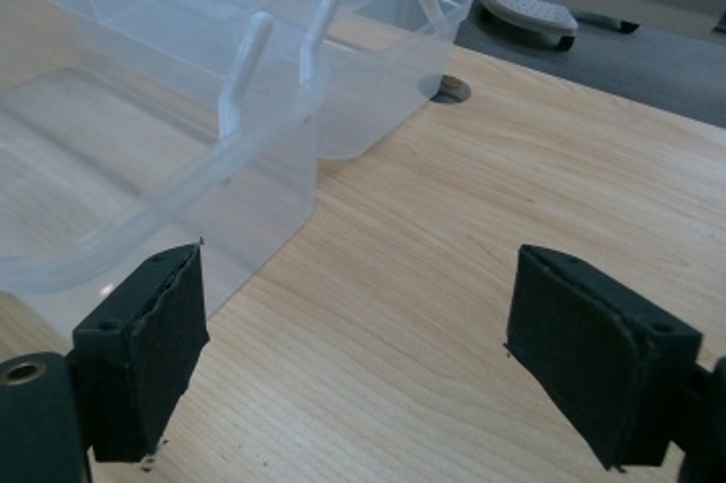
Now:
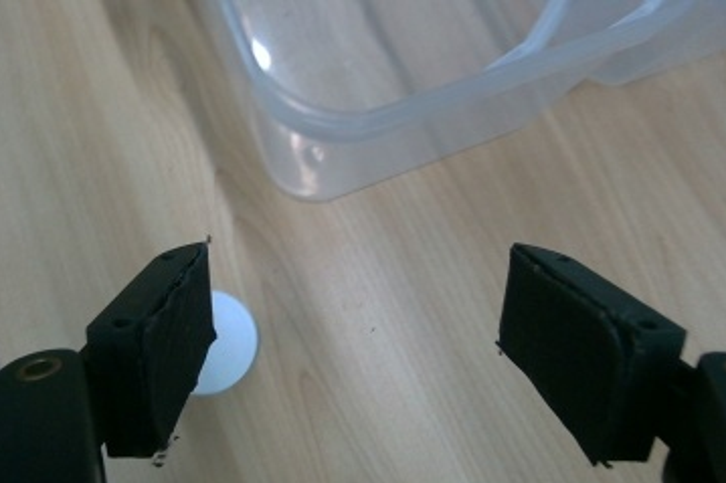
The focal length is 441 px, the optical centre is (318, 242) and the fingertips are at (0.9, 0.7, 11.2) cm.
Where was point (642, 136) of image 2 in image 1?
[406, 178]
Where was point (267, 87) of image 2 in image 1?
out of view
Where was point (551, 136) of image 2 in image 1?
[338, 211]
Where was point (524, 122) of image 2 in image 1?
[312, 212]
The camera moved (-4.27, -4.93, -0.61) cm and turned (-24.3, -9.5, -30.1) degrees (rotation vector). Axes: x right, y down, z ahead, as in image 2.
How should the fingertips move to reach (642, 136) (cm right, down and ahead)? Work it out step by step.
Same point in image 1: (406, 178)
Lens distortion: small
Corrected for the turn = (406, 178) rotated by (24.3, 9.5, 30.1) degrees = (582, 51)
Disparity in y = 51 − 136 = -85 px
Pixels from centre = 51 − 242 = -191 px
Depth = (focal length × move down − pixels from centre × move ahead) / disparity = (441 × (-4.93) − (-191) × (-0.61)) / (-85) = (-2174.13 − 116.51) / (-85) = -2290.64 / (-85) = 26.9 cm
Right of the camera = (x − centre x) × depth / focal length = (642 − 318) × 26.9 / 441 = 19.8 cm
Down from the camera = (y − centre y) × depth / focal length = (136 − 242) × 26.9 / 441 = -6.5 cm
Offset = (right, down, depth) − fingertips = (19.8, -6.5, 26.9) − (0.9, 0.7, 11.2) = (18.9, -7.2, 15.7) cm
If I closed now, would that point be between the fingertips? no
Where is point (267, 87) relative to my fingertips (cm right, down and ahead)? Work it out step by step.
Same point in image 1: out of view, so can't triangulate
Depth ≈ 14.6 cm
Right of the camera = (x − centre x) × depth / focal length = (267 − 318) × 14.6 / 441 = -1.7 cm
Down from the camera = (y − centre y) × depth / focal length = (87 − 242) × 14.6 / 441 = -5.1 cm
Offset = (right, down, depth) − fingertips = (-1.7, -5.1, 14.6) − (0.9, 0.7, 11.2) = (-2.6, -5.8, 3.4) cm
If I closed now, would that point be between the fingertips? no
